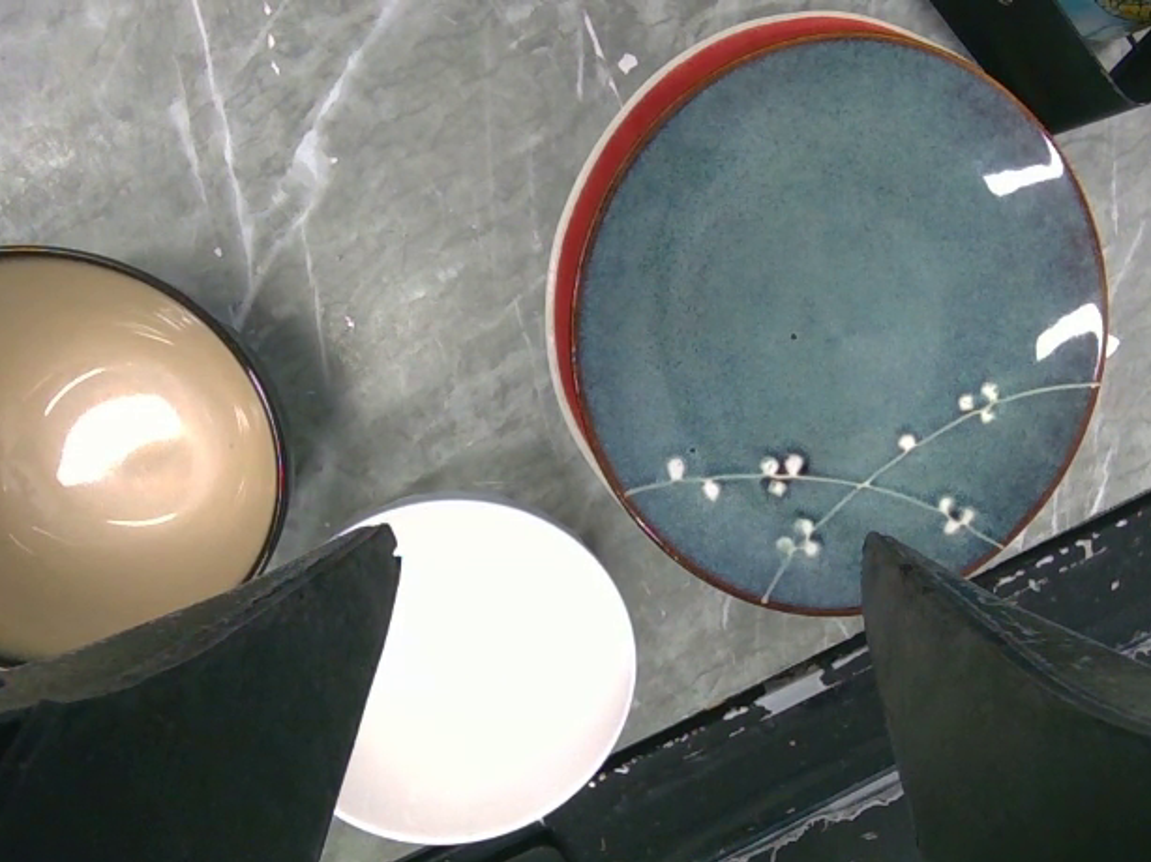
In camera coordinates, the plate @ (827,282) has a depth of 31.2 centimeters.
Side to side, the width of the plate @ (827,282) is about 22.1 centimeters.
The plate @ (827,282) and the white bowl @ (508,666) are 18.4 centimeters apart.
